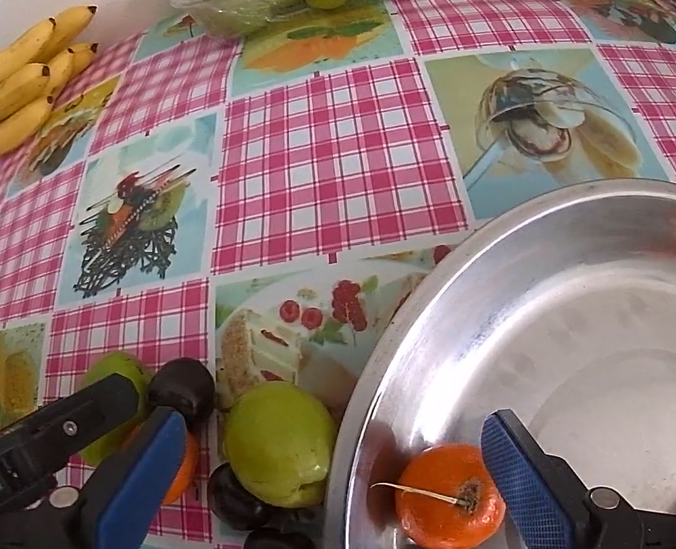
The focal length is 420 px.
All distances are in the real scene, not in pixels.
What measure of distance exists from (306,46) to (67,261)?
0.22 metres

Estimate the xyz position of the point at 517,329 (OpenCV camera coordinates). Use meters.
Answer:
(0.070, 0.021, 0.151)

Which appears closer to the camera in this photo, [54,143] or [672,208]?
[672,208]

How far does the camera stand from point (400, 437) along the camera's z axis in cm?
13.2

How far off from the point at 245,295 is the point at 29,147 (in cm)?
34.4

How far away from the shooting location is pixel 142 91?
296 millimetres

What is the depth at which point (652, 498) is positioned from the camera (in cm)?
11.0

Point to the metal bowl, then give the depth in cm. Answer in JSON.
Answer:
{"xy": [627, 198], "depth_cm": 13.1}

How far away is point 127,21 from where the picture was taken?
0.35 m

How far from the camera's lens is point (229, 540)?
144 millimetres

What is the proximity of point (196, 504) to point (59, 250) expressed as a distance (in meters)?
0.20

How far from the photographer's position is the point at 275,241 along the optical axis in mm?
199

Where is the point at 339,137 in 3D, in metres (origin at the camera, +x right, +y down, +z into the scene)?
(0.001, -0.074, 0.217)

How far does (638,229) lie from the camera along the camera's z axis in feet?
0.45

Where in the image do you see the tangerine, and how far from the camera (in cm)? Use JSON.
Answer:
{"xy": [448, 499], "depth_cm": 10.4}

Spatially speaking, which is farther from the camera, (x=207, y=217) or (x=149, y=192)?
(x=149, y=192)

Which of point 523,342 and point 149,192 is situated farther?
point 149,192

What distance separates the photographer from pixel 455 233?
0.581 ft

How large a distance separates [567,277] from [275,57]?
234mm
